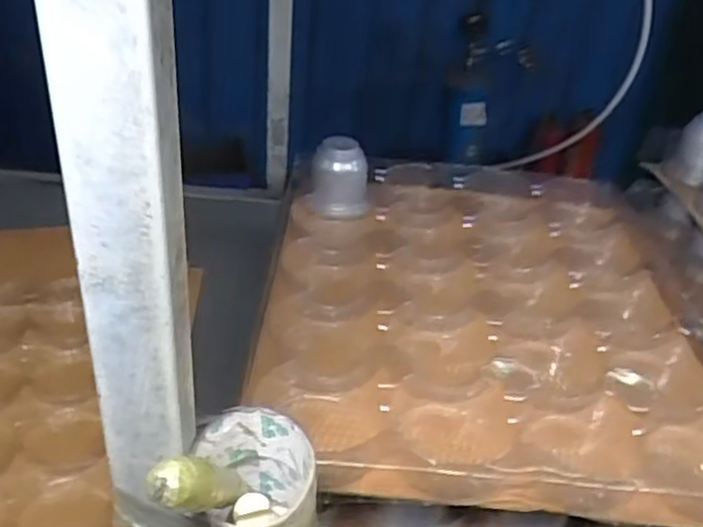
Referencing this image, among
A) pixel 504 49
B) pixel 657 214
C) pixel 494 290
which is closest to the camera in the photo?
pixel 494 290

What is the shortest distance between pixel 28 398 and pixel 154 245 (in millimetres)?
716

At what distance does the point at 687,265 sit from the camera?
860 mm

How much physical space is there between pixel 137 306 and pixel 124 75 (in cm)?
10.6

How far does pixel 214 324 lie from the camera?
1403mm

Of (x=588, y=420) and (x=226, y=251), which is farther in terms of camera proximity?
(x=226, y=251)

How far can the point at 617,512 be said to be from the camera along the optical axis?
0.532 m

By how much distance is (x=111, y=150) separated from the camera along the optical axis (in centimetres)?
27.6

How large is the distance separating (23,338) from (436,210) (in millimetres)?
598

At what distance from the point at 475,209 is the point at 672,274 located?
25.7 centimetres

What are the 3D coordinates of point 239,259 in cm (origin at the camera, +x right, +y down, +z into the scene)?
(-22.1, -0.8, 136.7)

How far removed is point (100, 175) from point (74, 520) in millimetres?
616

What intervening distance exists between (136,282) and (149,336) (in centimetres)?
3.1

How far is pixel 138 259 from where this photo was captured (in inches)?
11.91

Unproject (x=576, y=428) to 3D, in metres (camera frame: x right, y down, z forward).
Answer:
(0.199, 0.146, 0.602)

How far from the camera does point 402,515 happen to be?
55.7 cm

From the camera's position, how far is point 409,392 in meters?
0.607

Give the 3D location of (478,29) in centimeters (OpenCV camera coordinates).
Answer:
(40.5, -74.7, 222.0)

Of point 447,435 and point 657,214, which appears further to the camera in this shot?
point 657,214

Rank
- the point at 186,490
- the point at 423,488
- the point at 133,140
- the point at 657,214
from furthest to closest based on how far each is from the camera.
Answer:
1. the point at 657,214
2. the point at 423,488
3. the point at 186,490
4. the point at 133,140

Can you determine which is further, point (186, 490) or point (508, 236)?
point (508, 236)

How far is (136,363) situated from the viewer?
0.334 meters

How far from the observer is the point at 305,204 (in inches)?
33.85
